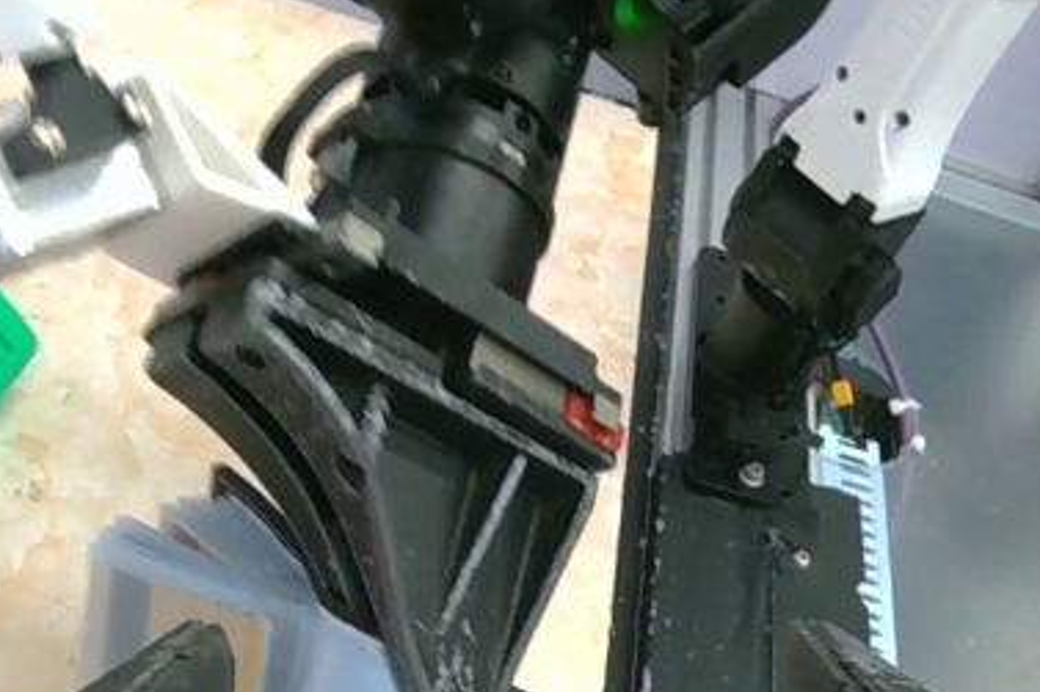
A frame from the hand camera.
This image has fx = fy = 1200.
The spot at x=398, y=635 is 22 centimeters above the table.
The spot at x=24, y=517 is 0 centimeters above the table.
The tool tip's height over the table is 32 centimeters.
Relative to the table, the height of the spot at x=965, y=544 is 0 centimeters.
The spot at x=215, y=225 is 28 centimeters above the table.
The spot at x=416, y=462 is 24 centimeters above the table.
